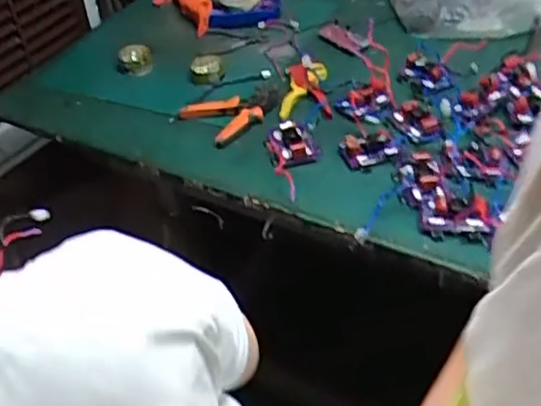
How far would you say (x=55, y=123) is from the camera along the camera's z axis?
4.029 feet

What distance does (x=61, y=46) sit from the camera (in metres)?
1.630

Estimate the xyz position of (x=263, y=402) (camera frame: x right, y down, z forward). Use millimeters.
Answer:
(-14, 410, 1394)

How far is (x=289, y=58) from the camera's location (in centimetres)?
131.6

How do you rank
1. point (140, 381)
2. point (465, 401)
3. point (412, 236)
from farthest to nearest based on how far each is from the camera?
point (412, 236) → point (140, 381) → point (465, 401)

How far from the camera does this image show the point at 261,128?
3.875 feet

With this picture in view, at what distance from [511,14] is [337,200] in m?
0.616

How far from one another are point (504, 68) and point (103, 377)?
0.925 metres

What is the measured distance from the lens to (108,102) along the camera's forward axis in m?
1.251

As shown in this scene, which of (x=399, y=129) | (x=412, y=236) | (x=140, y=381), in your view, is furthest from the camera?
(x=399, y=129)

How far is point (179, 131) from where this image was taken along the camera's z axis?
118.5 centimetres

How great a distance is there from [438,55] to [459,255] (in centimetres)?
46.3

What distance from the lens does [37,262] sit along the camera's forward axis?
542 millimetres

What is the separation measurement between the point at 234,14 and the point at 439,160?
0.596 m

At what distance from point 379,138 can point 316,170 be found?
0.119 meters

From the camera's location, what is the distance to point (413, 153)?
1074 millimetres

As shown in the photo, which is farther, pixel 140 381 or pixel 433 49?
pixel 433 49

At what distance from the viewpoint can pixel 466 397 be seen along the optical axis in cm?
28.3

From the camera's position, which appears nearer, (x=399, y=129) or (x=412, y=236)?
(x=412, y=236)

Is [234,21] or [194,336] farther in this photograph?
[234,21]

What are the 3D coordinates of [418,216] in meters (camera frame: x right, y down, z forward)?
(0.219, 0.020, 1.016)

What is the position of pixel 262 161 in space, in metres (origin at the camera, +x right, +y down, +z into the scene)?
(-0.014, -0.074, 1.211)

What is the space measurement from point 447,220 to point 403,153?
0.524ft
